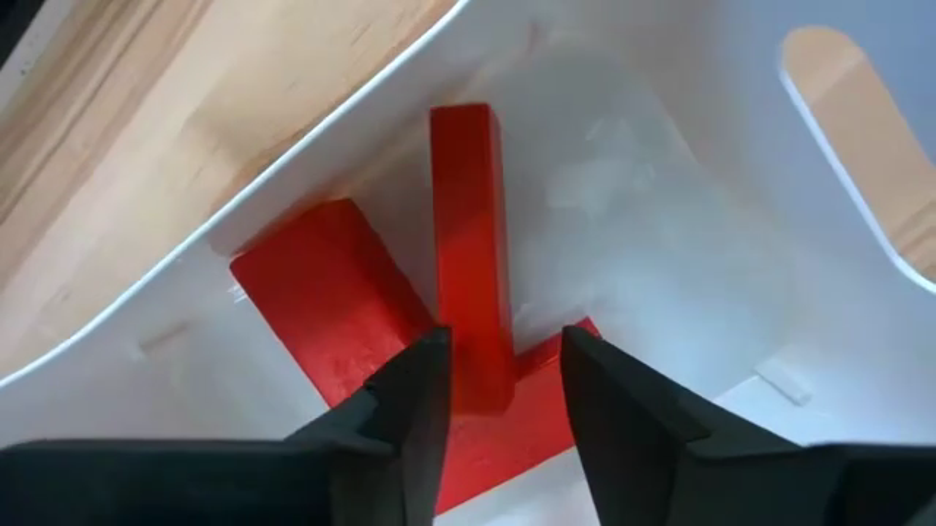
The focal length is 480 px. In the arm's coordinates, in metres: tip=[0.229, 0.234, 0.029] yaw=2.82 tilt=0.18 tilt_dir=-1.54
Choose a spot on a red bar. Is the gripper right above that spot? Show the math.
Red bar: at (468, 219)
Going straight down, the gripper lands at: (514, 332)
Offset right in the picture ≈ -0.011 m
Offset up in the picture ≈ 0.029 m
Picture right, in the arm's axes = (cos(yaw), sin(yaw)) = (cos(2.82), sin(2.82)) = (-0.949, 0.316)
Picture up, in the arm's axes = (-sin(yaw), cos(yaw)) = (-0.316, -0.949)
Move = offset right × picture right + offset up × picture up = -0.011 × (-0.949, 0.316) + 0.029 × (-0.316, -0.949) = (0.001, -0.031) m
New position = tip + move = (0.229, 0.234) + (0.001, -0.031) = (0.230, 0.203) m
Length of the move = √(0.001² + (-0.031)²) = 0.031 m
Lined up (within 0.02 m)? 0.031 ≥ 0.02, so no
